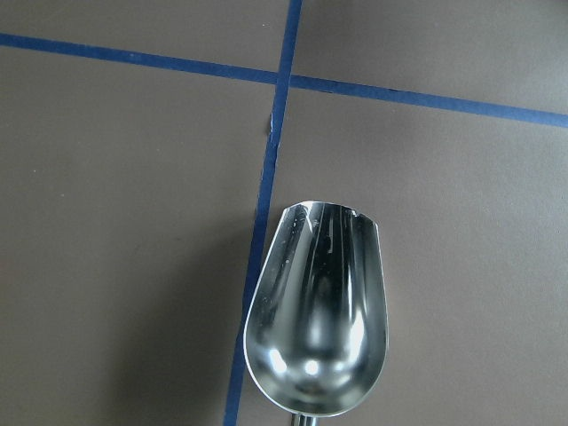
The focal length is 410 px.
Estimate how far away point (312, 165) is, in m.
0.326
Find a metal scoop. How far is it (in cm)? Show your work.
Pixel: (316, 336)
Edges: (248, 313), (386, 313)
Apparent size = 386 − 248 = 138 px
Actual size ≈ 10.1 cm
Depth = focal length × actual size / apparent size = 410 × 10.1 / 138 = 30.0 cm
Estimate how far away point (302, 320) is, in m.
0.293
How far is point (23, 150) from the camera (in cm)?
32.6
